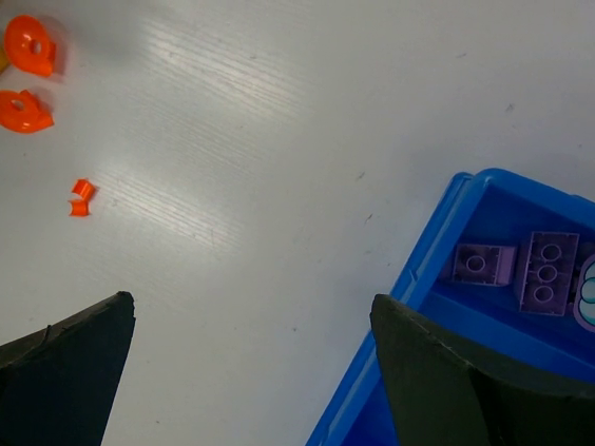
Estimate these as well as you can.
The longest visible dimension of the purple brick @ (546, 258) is 6.3 cm.
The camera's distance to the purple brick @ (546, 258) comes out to 30.3 cm.
